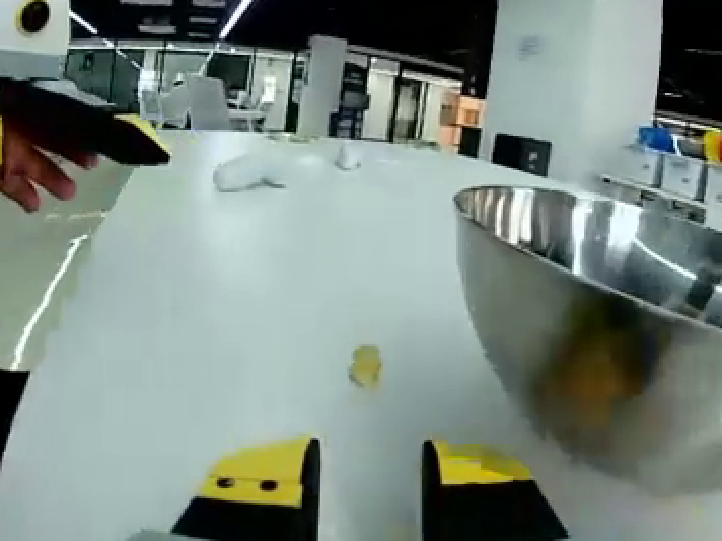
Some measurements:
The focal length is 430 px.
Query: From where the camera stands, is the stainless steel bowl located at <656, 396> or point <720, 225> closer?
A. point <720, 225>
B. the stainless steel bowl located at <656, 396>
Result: B.
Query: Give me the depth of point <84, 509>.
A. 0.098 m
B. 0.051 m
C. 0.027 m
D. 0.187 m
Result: A.
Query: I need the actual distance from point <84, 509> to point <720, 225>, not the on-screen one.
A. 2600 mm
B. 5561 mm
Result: A.
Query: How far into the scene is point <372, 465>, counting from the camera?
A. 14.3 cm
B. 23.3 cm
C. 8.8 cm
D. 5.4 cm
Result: A.
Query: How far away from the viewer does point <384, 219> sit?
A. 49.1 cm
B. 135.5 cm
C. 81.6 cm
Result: A.
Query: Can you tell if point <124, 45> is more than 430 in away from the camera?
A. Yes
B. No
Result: B.
